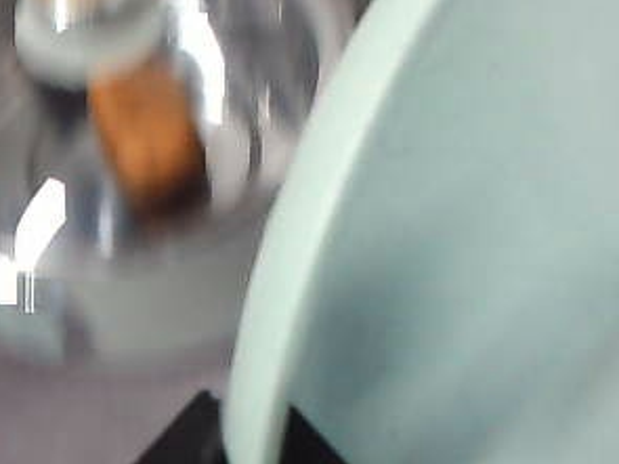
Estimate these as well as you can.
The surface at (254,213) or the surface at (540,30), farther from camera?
the surface at (254,213)
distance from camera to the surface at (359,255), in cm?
about 12.8cm
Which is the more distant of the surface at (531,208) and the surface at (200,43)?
the surface at (200,43)
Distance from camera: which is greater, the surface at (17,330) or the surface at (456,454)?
the surface at (17,330)
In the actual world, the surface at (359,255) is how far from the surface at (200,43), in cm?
about 42.9cm
